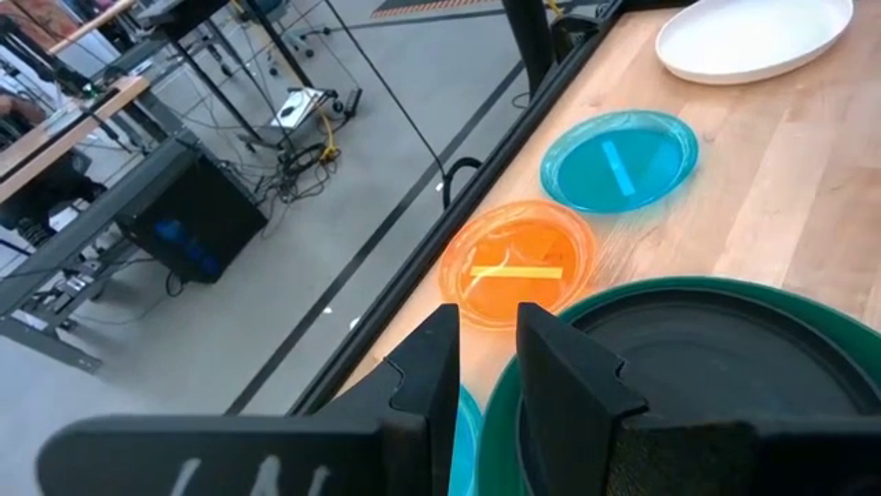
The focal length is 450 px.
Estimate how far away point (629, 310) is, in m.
0.338
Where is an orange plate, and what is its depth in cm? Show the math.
Pixel: (527, 240)
Opposite edges: (442, 293), (591, 234)
Size in the image = √((591 - 442)² + (293 - 234)²) = 160 px
True size ≈ 15.9 cm
Distance from the camera = focal length × true size / size in the image = 450 × 15.9 / 160 = 44.7 cm
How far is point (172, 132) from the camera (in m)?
2.364
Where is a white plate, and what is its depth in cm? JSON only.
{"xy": [733, 42], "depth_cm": 53.6}
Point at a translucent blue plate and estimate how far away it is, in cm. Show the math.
Pixel: (622, 159)
Opposite edges: (543, 161), (697, 161)
Size in the image = 697 - 543 = 154 px
True size ≈ 15.9 cm
Distance from the camera = focal length × true size / size in the image = 450 × 15.9 / 154 = 46.5 cm
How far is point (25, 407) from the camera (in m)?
2.352
